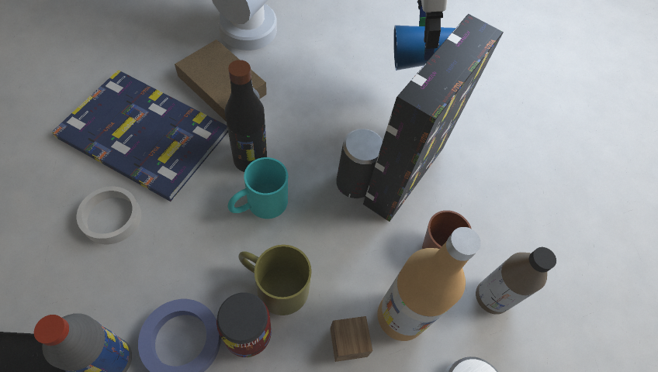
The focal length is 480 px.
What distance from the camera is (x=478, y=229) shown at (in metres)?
0.820

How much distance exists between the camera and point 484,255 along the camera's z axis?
796 mm

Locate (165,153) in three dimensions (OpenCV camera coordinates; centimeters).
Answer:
(-28.3, -5.6, 82.5)

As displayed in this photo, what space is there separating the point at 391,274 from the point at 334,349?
0.152 m

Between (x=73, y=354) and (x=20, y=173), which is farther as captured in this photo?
(x=20, y=173)

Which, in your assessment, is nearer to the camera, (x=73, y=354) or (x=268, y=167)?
(x=73, y=354)

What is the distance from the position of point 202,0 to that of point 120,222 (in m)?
0.539

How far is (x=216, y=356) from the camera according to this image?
26.94 inches

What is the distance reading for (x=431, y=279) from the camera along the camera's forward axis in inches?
20.99

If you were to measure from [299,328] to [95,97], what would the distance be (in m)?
0.560

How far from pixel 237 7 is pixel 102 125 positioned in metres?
0.326

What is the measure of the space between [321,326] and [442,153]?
0.393 metres

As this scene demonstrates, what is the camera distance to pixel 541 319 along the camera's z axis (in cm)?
75.0

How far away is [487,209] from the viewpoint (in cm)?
84.0

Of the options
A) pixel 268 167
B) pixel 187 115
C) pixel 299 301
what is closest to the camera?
pixel 299 301

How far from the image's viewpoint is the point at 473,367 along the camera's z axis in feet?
2.206

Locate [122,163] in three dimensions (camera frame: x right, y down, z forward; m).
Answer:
(-0.350, -0.038, 0.808)

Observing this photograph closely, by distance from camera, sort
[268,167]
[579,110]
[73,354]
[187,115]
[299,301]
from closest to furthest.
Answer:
[73,354]
[299,301]
[268,167]
[187,115]
[579,110]

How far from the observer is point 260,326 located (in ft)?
2.009

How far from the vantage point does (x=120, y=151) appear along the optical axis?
82.0cm

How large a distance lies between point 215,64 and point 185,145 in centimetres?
17.7

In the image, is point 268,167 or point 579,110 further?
point 579,110

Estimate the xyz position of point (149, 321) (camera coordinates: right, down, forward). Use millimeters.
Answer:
(-256, 193, 679)
